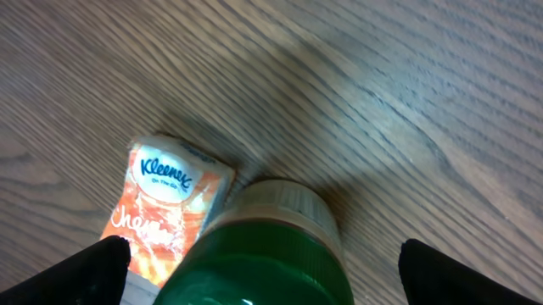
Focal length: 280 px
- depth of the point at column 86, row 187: 7.1 in
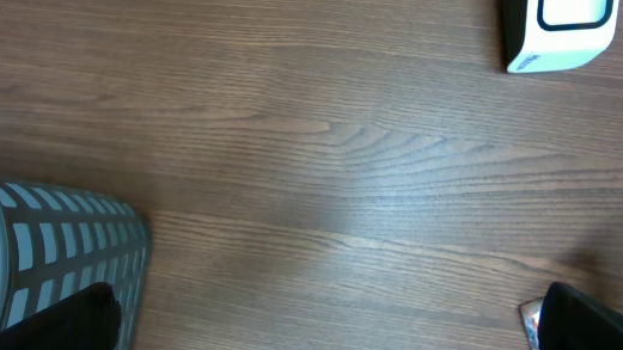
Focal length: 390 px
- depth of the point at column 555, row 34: 15.0 in
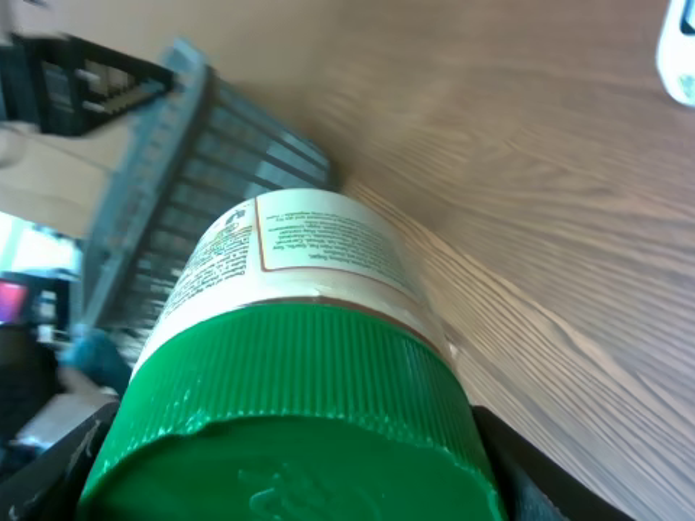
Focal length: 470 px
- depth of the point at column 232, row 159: 24.2 in
